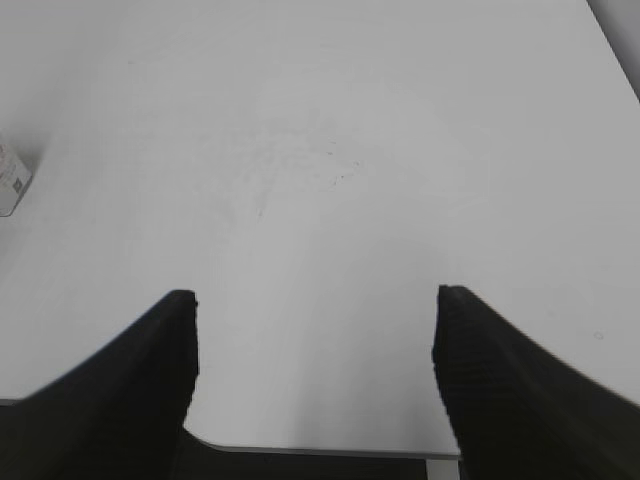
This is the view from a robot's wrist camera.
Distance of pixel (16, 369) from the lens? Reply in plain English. About 35 centimetres.
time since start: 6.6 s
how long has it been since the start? 6.6 seconds
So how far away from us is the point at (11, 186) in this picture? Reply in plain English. 43 centimetres.
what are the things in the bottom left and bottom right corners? they look like the two dark fingers of the gripper.
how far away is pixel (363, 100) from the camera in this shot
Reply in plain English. 52 centimetres.
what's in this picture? a mostly bare white surface with a few dark marks on it, seen from above between two dark gripper fingers, with part of a pale object at the left edge.
